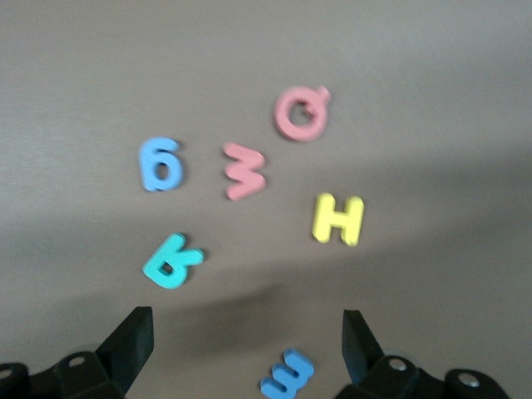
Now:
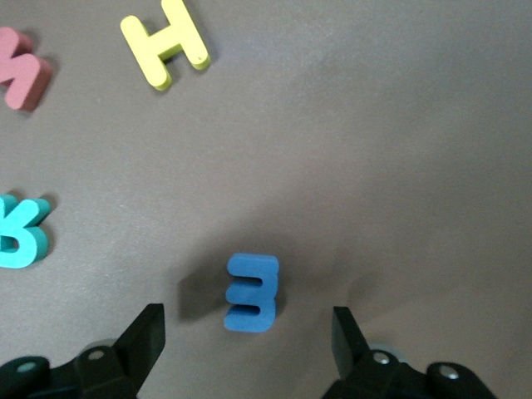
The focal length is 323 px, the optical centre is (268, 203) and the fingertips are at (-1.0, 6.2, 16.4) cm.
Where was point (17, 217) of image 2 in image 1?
[183, 257]
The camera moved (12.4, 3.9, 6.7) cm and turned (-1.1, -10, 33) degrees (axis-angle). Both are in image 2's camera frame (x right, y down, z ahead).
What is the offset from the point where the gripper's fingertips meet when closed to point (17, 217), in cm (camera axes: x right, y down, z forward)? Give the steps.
Same point in image 1: (183, 257)
Lens distortion: small
Without the rotation = (183, 257) rotated by (1.1, 10, -33) degrees = (278, 271)
Parallax in x = 278 - 17 = 261 px
Pixels from centre = 278 - 268 = 10 px
Depth = (focal length * move right - pixels from centre * move ahead) / parallax = (323 * 12.4 - 10 * 6.7) / 261 = (4005.2 - 67) / 261 = 3938.2 / 261 = 15.1 cm
Right of the camera ~ -11.9 cm
Down from the camera ~ 0.7 cm
From the fingertips = (right, down, depth) - fingertips = (-11.9, 0.7, 15.1) - (-1.0, 6.2, 16.4) = (-10.9, -5.5, -1.3) cm
Between the fingers? no
